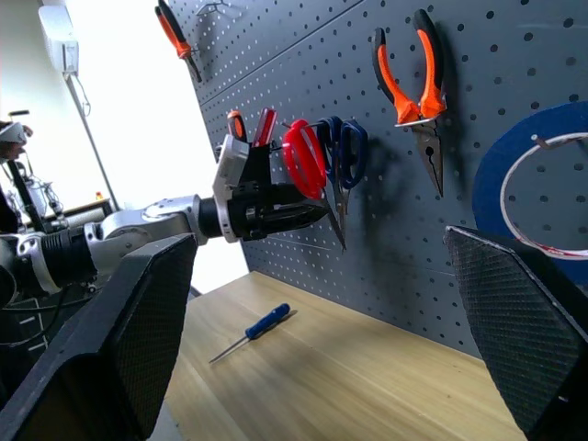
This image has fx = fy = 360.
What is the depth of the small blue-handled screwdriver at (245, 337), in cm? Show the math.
Physical size: about 14.8 cm
Opposite edges: (211, 362), (288, 306)
Size in pixels = sqrt((288 - 211)^2 + (362 - 306)^2) = 95 px
Depth = focal length * physical size / size in pixels = 360 * 14.8 / 95 = 56.1 cm
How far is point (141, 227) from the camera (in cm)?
38.8
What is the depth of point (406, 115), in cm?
31.2
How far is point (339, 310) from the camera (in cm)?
57.8
